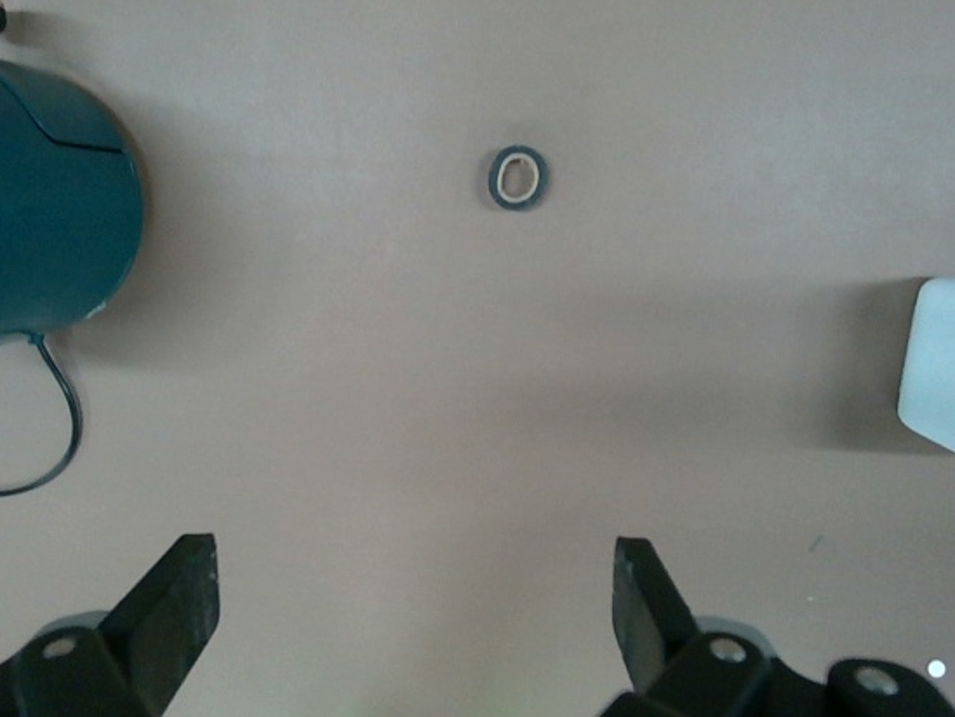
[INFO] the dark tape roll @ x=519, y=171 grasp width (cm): 5
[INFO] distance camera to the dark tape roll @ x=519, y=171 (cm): 59
